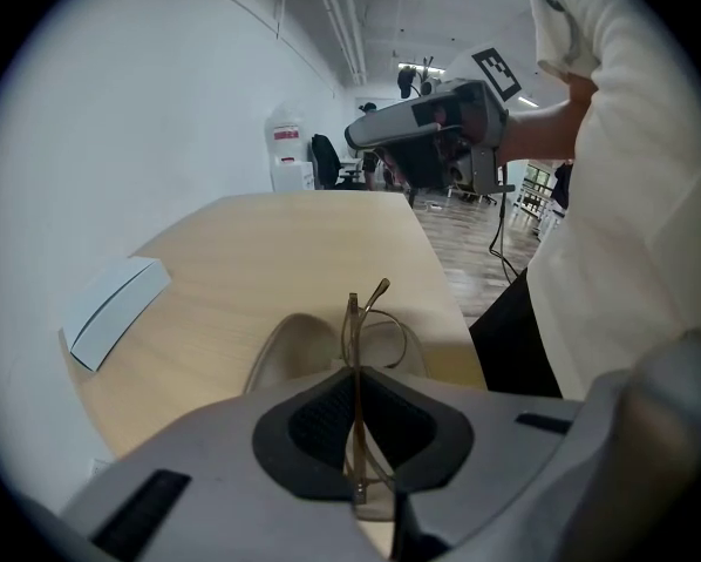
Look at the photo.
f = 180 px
Find the pale wooden counter and give the pixel.
Answer:
column 291, row 238
